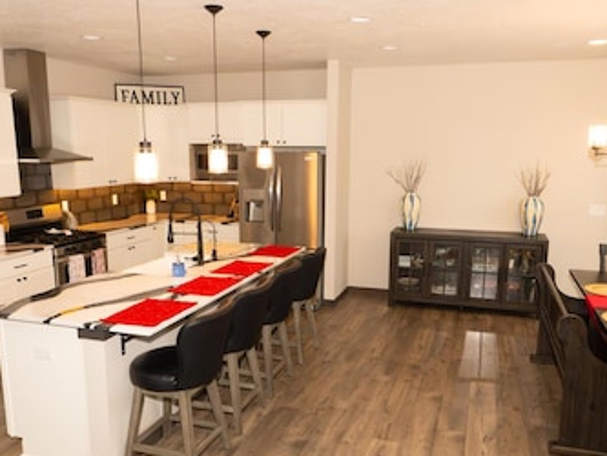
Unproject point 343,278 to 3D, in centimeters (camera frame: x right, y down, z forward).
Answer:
(51, 65, 705)

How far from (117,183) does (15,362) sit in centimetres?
371

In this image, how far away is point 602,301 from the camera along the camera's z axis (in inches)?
154

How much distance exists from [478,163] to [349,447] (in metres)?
4.11

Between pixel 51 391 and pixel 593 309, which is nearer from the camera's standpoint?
pixel 51 391

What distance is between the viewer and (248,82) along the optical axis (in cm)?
722

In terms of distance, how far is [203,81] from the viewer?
24.4 ft

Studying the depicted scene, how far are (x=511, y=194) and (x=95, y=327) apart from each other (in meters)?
5.04

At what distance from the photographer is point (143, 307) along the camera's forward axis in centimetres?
328

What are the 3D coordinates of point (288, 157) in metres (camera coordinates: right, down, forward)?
(-0.16, -0.79, 6.35)

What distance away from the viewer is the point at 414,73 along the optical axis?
6617mm

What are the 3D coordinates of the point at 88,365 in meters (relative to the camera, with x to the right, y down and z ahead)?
(-1.22, 0.78, 3.10)

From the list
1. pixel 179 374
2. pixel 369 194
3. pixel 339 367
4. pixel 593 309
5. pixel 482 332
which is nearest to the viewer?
pixel 179 374

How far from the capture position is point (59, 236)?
5707 mm

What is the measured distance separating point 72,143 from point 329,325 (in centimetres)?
342

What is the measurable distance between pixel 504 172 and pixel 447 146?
0.71 meters

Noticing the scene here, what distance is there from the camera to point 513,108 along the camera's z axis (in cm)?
632

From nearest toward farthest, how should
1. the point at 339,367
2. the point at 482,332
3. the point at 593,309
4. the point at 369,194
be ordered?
the point at 593,309
the point at 339,367
the point at 482,332
the point at 369,194

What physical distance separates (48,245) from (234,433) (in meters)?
2.91

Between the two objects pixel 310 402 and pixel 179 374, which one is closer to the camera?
pixel 179 374

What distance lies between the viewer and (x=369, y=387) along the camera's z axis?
441 cm

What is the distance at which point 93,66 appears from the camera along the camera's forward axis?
6771 millimetres

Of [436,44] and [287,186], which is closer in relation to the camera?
[436,44]
